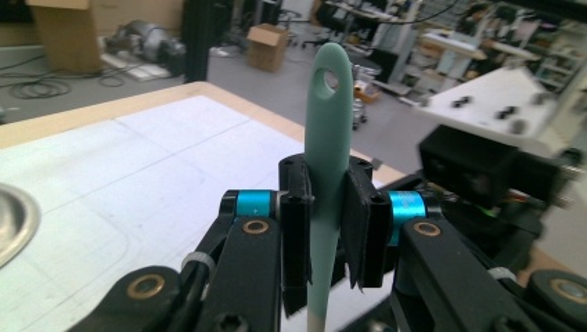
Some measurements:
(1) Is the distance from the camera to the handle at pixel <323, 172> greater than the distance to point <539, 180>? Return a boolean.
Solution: false
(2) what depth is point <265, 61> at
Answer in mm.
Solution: 2844 millimetres
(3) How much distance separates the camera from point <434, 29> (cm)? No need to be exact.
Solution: 333 centimetres
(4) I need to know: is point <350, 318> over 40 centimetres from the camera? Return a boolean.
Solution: false
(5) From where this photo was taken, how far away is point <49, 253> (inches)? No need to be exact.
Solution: 10 inches
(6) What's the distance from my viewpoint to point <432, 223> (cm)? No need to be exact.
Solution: 7 centimetres
